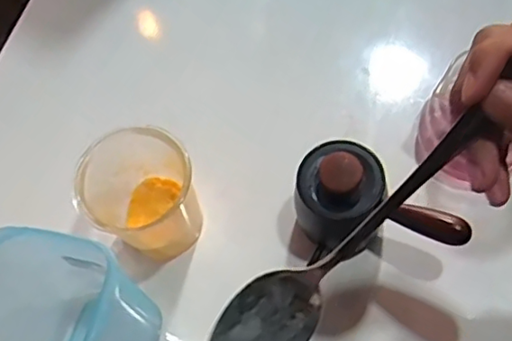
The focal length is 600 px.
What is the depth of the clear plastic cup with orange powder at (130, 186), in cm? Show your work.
Edges: (149, 126), (150, 258)
Real span: about 11.0 cm
Apparent span = sqrt((150 - 149)^2 + (258 - 126)^2) = 132 px
Depth = focal length * real span / apparent span = 600 * 11.0 / 132 = 50.0 cm
